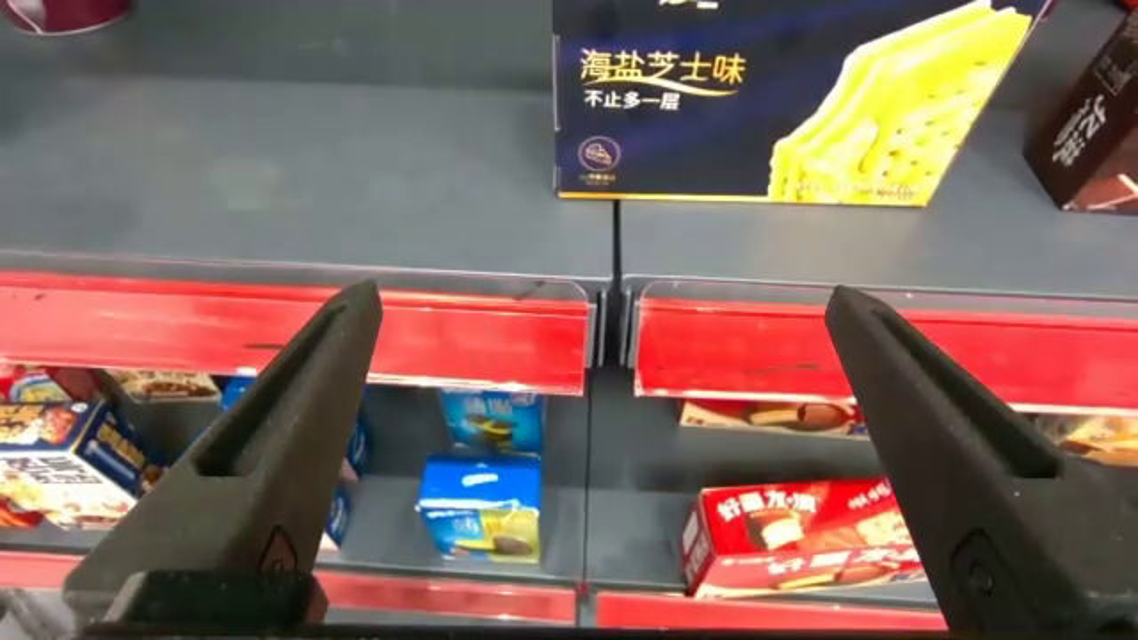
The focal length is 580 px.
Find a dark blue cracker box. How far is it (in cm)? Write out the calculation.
Location: (765, 98)
Edge pixels: (553, 103), (985, 103)
Size in pixels = 985 - 553 = 432 px
Actual size ≈ 16.4 cm
Depth = focal length * actual size / size in pixels = 580 * 16.4 / 432 = 22.0 cm
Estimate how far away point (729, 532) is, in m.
0.47
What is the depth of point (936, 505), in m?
0.09
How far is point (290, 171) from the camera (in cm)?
27.3
